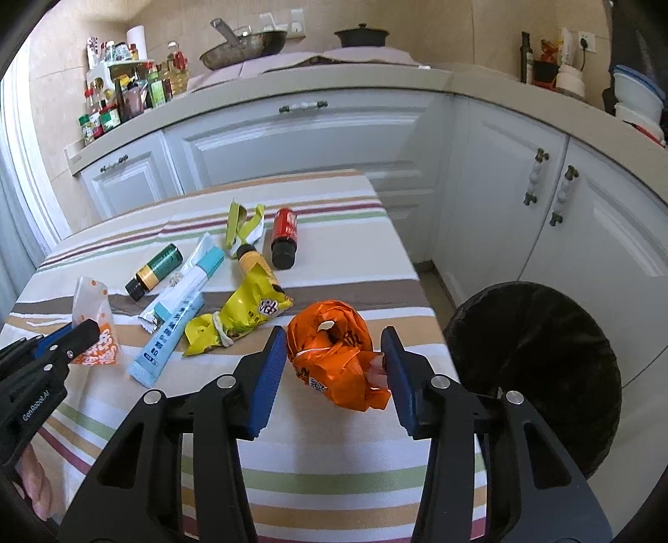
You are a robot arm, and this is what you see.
Report the depth value at the black-lined trash bin at pixel (x=534, y=355). [inches] Answer in JSON. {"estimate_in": 11.1}
How much distance lies between the crumpled orange bag at pixel (x=334, y=355) and the black-lined trash bin at pixel (x=534, y=355), point to point in inches? Answer in JSON. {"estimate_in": 14.2}
quick check: the crumpled orange bag at pixel (x=334, y=355) or point (x=193, y=145) closer to cam? Answer in JSON. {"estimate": "crumpled orange bag at pixel (x=334, y=355)"}
Quick sanity check: point (x=142, y=239) more than 6 inches out from the camera? Answer in JSON. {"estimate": true}
Judge whether point (x=342, y=176) lies more than 7 inches away from the camera. Answer in JSON. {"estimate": true}
What's the camera's distance to point (x=468, y=107) in inches? Answer in JSON. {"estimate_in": 19.7}
How much distance separates the camera from point (x=499, y=413) in inches? Answer in JSON. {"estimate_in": 2.4}
What depth would a depth sensor at the camera report for point (x=269, y=243) in inches? Answer in JSON. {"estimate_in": 9.7}
